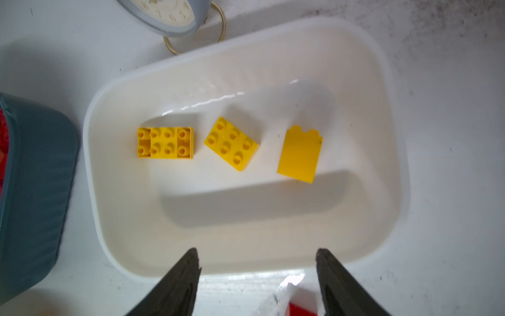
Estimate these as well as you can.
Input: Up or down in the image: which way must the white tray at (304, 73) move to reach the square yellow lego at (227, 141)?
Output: down
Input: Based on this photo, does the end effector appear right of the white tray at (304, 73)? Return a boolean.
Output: false
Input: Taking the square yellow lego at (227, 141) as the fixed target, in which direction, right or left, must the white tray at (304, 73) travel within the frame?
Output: left
